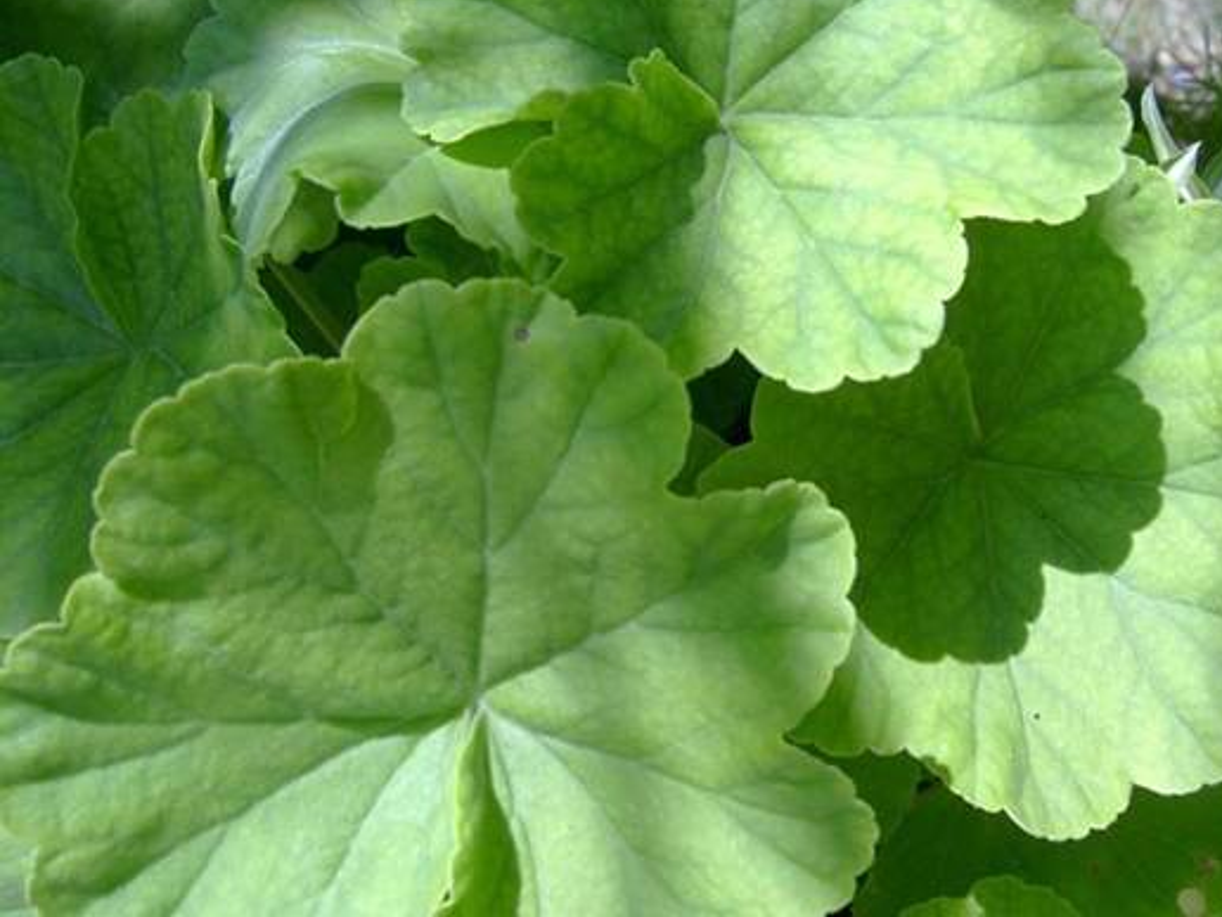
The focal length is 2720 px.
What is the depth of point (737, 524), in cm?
31.0
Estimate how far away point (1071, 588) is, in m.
0.341
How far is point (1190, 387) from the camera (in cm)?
34.3
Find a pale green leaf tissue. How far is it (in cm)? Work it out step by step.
Location: (1088, 517)
Endpoints: (979, 802), (1201, 204)
Apparent size = √((1201 - 979)² + (802 - 204)²) = 638 px
True size ≈ 8.0 cm
Depth = focal length × true size / apparent size = 2720 × 8.0 / 638 = 34.1 cm
